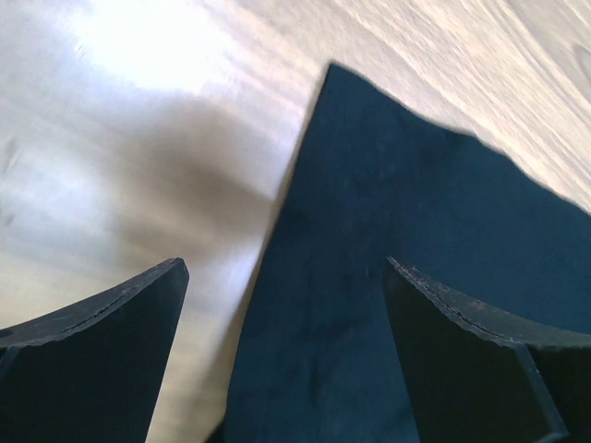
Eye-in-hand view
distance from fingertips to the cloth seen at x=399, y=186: 8.5 cm.
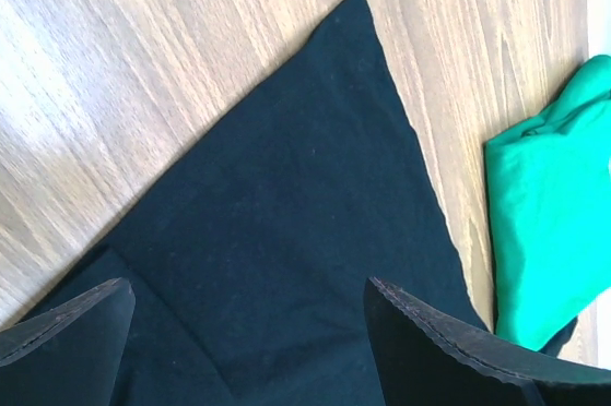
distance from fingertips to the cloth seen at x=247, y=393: 16.6 cm.
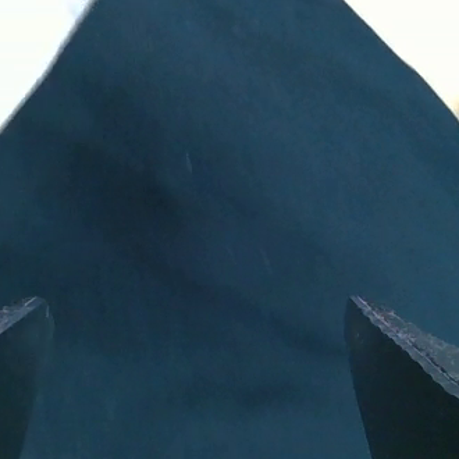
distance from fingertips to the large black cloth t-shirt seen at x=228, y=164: 6.7 cm.
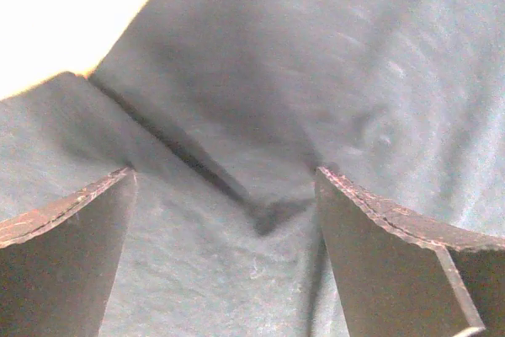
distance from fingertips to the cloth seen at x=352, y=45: 8.7 cm.
